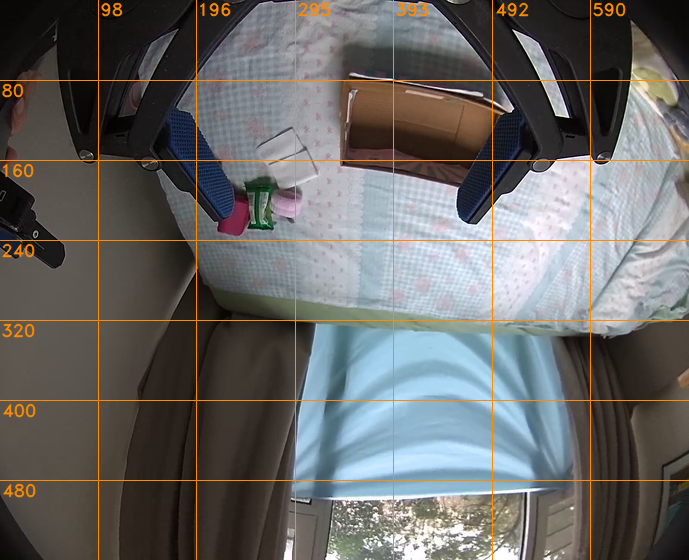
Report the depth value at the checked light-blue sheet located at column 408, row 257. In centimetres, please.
Close to 70.0 centimetres.
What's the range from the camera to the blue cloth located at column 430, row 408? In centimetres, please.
Approximately 95.2 centimetres.
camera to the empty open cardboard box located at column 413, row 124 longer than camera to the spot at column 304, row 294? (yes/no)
No
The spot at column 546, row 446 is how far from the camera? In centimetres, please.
That's 76.7 centimetres.
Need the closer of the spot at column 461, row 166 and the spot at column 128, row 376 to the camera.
The spot at column 461, row 166 is in front.
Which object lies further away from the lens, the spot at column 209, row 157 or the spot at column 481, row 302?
Farther: the spot at column 481, row 302
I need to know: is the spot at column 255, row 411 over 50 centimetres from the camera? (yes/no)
Yes
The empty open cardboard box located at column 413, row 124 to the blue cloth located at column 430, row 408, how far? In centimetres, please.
It's about 96.5 centimetres.
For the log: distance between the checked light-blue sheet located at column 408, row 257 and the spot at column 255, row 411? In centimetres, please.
My estimate is 64.4 centimetres.
